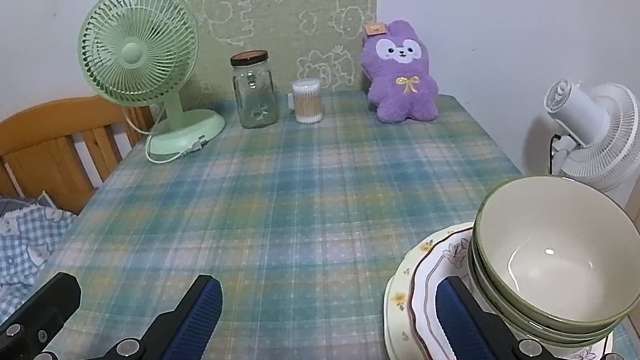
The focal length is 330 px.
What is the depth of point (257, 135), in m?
0.585
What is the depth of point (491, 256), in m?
0.183
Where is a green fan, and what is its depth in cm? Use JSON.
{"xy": [142, 58], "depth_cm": 41.5}
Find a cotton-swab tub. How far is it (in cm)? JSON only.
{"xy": [308, 103], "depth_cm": 58.5}
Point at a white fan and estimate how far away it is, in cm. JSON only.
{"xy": [596, 132], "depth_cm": 54.3}
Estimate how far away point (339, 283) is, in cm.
31.1
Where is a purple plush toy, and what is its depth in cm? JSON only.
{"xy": [402, 74], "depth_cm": 56.3}
